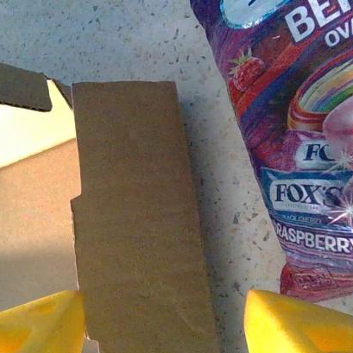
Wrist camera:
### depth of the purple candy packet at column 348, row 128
10.8cm.

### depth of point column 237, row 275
15.9cm.

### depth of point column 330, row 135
11.1cm.

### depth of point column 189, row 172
14.0cm.

